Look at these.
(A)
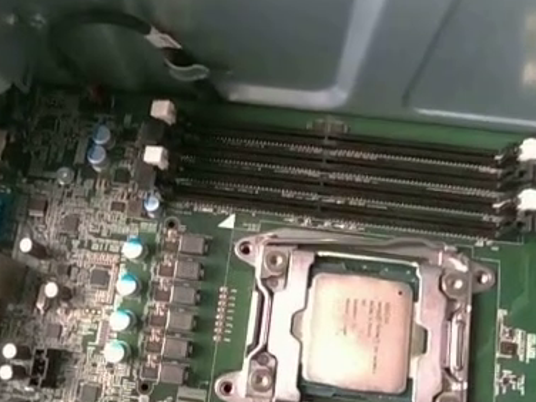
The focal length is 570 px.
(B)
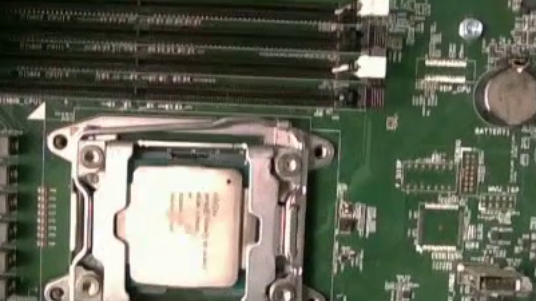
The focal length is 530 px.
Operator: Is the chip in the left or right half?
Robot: left
